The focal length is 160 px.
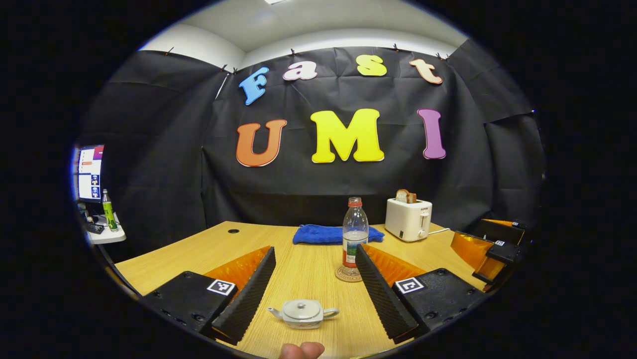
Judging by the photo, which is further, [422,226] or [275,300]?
[422,226]

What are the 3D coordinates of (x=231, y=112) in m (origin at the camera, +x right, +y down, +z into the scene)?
(-0.560, -0.526, 0.839)

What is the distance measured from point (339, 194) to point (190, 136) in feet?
3.178

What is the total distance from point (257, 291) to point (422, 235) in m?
0.587

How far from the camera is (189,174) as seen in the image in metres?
0.728

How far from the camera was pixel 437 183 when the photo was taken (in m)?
0.638

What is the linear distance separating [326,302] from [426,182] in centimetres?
72.6

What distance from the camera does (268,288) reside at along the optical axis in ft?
0.897

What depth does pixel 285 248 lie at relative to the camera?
50.2 centimetres

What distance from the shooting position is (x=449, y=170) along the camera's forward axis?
2.020 ft

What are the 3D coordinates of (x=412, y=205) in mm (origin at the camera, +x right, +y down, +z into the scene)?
(334, 87, 479)

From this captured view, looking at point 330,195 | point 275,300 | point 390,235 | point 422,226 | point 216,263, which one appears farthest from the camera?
point 330,195

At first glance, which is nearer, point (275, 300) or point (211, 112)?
point (275, 300)

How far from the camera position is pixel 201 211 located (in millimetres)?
789

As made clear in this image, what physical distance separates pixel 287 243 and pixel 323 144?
523 millimetres

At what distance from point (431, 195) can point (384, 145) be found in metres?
0.377

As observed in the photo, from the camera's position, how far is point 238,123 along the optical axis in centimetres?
84.1

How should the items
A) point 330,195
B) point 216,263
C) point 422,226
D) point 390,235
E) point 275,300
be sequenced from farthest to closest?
1. point 330,195
2. point 390,235
3. point 422,226
4. point 216,263
5. point 275,300

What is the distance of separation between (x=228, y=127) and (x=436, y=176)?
123.1 centimetres

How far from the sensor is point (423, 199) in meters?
0.658

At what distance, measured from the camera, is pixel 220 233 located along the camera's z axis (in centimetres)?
57.9

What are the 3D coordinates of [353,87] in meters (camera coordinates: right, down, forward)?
(0.205, -0.603, 0.714)

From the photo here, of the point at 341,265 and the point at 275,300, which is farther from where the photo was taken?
the point at 341,265
